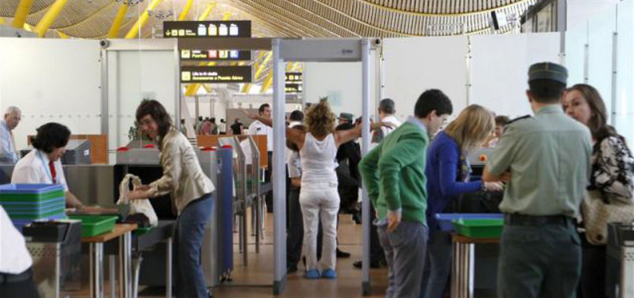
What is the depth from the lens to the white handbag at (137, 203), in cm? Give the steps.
Edge pixels: (127, 173), (152, 226)
Physical size parallel to the image plane ≈ 38.5 cm
Size in the image = sqrt((152 - 127)^2 + (226 - 173)^2) = 59 px
Focal length ≈ 900 px
Distance from the camera = focal length * physical size / size in the image = 900 * 38.5 / 59 = 587.3 cm
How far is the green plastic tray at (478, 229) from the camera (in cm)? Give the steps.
Edge pixels: (454, 228), (502, 228)
Physical size parallel to the image plane ≈ 24.5 cm
Size in the image = 502 - 454 = 48 px
Distance from the camera = focal length * physical size / size in the image = 900 * 24.5 / 48 = 459.4 cm
